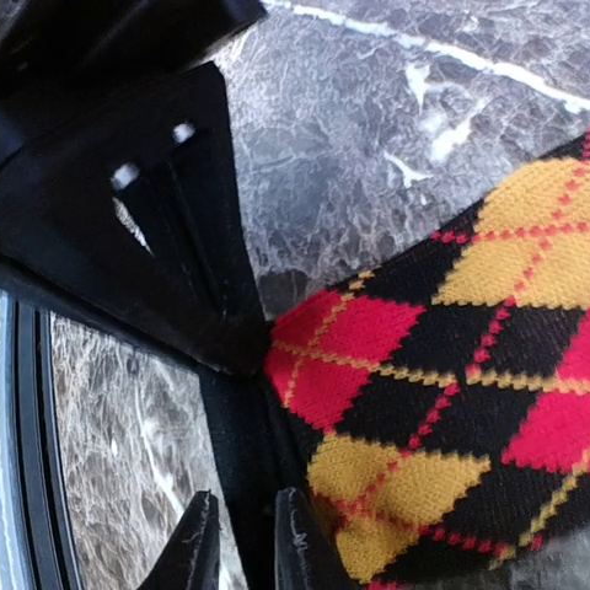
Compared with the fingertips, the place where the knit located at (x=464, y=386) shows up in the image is higher.
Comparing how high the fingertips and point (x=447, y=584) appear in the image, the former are higher.
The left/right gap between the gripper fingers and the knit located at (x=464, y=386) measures 4.6 centimeters right.
